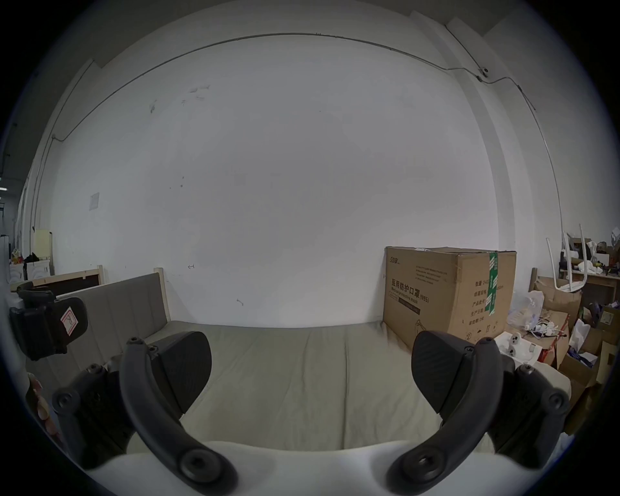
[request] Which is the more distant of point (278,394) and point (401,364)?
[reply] Point (401,364) is the more distant one.
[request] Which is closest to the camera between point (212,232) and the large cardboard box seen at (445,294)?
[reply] The large cardboard box seen at (445,294) sits closer.
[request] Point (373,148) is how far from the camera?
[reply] 106.8 cm, roughly.
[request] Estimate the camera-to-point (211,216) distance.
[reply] Approximately 102.7 cm.
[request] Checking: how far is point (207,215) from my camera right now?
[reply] 102.4 cm, roughly.
